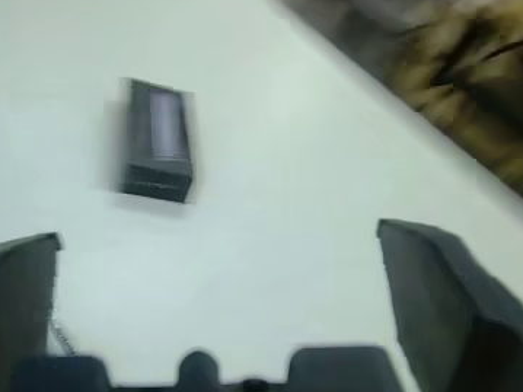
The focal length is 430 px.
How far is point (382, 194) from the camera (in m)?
0.458
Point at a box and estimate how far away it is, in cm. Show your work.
Pixel: (156, 156)
Edges: (126, 138), (188, 144)
Size in pixels = √((188 − 126)² + (144 − 138)²) = 62 px
Physical size ≈ 4.7 cm
Distance = focal length × physical size / size in pixels = 430 × 4.7 / 62 = 32.6 cm
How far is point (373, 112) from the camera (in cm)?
60.9
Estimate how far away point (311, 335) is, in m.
0.285
